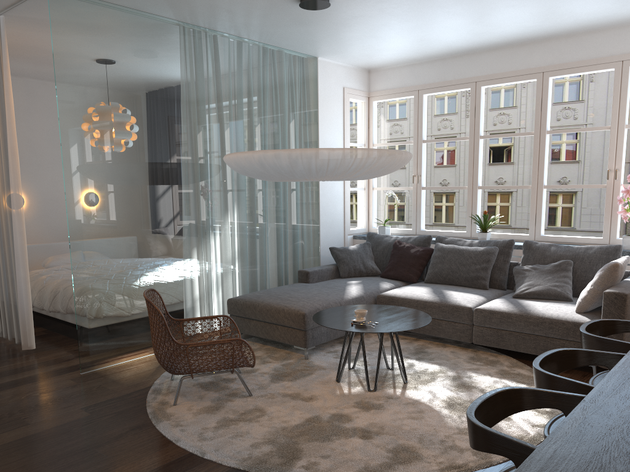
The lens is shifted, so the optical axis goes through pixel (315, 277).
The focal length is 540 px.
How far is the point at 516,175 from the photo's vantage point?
59.1m

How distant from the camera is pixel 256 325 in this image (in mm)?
4770

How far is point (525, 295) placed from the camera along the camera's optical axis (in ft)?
15.0

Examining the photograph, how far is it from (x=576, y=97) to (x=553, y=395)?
60995 mm

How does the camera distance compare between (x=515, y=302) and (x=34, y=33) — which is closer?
(x=515, y=302)

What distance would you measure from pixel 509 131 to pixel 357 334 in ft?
197

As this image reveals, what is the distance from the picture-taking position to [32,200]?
6930 mm

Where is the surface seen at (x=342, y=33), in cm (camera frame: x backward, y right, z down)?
(-499, 25, -224)

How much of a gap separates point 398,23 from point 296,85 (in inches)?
53.1

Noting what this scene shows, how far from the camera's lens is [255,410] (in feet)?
11.3

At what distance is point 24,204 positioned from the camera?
6868 mm

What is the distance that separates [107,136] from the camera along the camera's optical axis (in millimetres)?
4169

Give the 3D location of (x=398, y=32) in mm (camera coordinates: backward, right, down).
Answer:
(-4997, 766, -2243)

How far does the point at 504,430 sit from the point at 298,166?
6.88 ft

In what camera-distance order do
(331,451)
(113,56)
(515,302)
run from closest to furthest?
(331,451) → (113,56) → (515,302)

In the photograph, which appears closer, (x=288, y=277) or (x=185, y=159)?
(x=185, y=159)

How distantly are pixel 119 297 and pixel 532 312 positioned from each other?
3.26m

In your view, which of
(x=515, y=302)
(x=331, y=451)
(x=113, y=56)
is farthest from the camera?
(x=515, y=302)

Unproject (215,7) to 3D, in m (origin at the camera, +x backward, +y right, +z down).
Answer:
(-4.23, -0.78, -2.10)

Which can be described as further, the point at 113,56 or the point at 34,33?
the point at 34,33

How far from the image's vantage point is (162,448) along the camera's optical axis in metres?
2.96

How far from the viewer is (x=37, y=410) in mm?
3509

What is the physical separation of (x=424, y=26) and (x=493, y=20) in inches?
22.8
